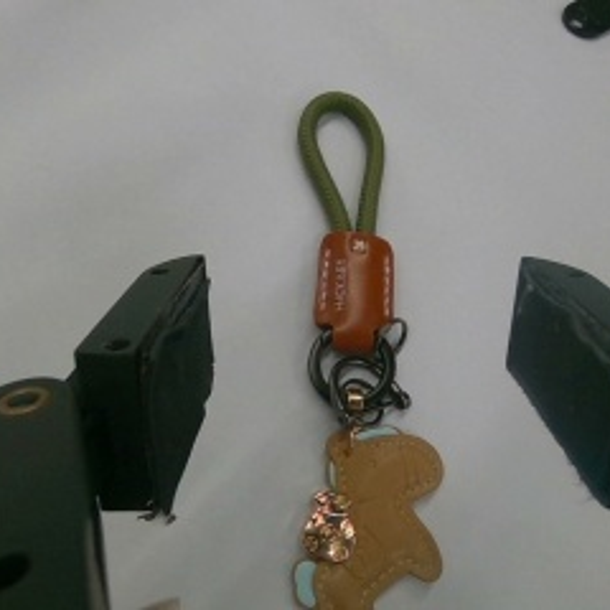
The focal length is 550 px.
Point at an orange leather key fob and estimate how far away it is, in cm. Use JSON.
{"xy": [357, 273], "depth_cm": 17.9}
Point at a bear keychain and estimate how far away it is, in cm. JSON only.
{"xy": [367, 540], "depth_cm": 15.7}
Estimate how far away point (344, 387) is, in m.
0.173
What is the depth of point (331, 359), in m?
0.180
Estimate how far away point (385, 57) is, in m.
0.233
